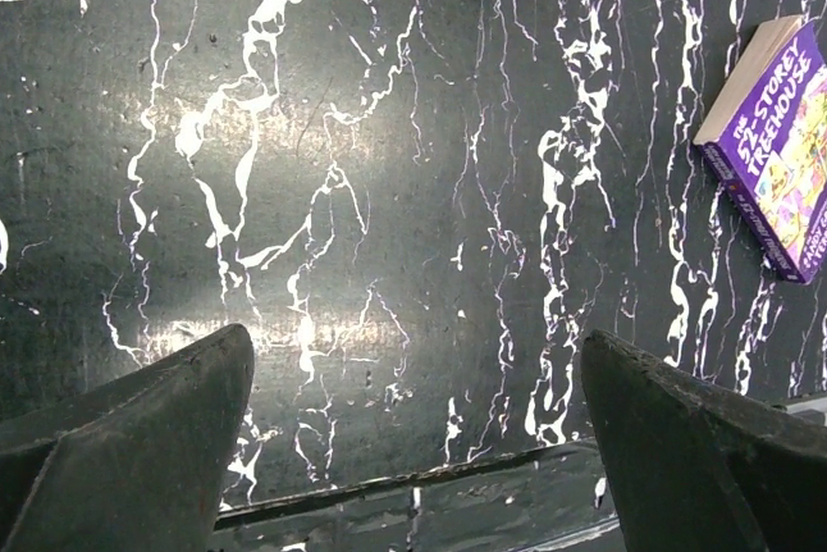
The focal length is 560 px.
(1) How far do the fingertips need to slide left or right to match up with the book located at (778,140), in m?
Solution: Right by 0.293 m.
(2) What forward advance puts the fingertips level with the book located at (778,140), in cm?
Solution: 28.9 cm.
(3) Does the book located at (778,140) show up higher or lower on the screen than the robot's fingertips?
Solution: Higher.
